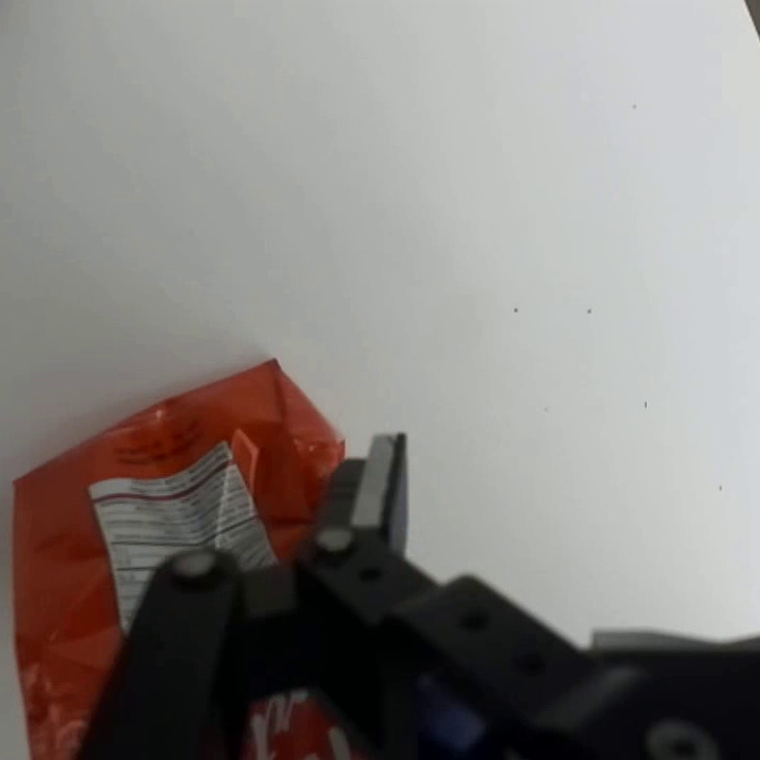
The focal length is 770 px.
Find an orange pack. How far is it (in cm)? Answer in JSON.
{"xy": [203, 473], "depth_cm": 25.2}
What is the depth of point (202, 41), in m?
0.263
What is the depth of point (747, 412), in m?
0.362
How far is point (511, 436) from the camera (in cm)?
33.1
